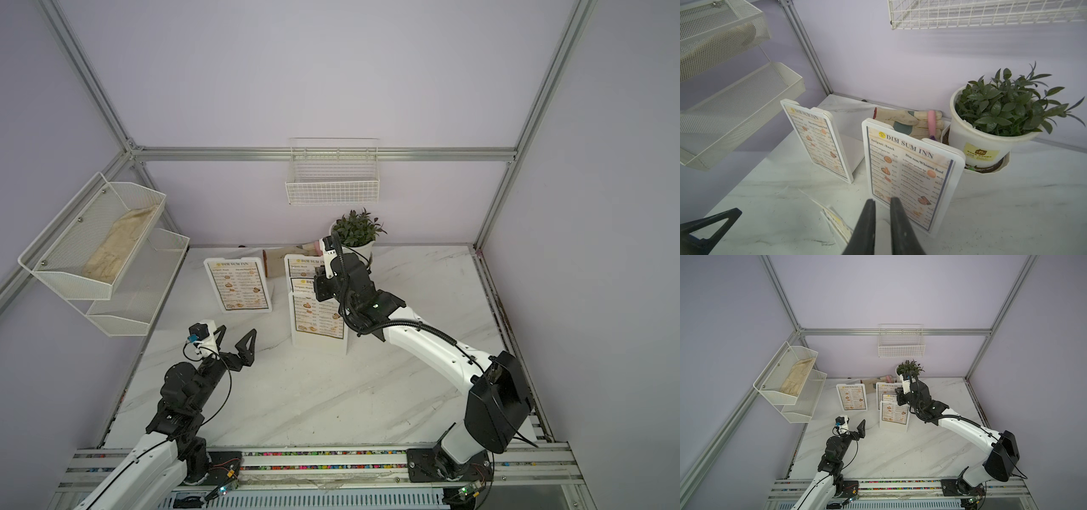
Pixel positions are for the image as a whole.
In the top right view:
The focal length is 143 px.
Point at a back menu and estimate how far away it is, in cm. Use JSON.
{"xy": [906, 171], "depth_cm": 24.9}
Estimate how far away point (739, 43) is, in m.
0.341
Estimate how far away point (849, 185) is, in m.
0.401
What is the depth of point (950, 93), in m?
0.447
